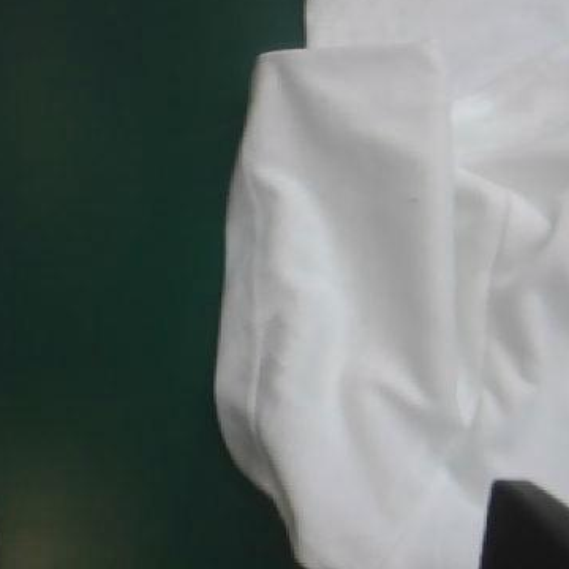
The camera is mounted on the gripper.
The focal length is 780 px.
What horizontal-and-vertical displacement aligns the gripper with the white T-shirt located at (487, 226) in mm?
Right: 93 mm; up: 4 mm.

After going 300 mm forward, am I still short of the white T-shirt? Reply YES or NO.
NO.

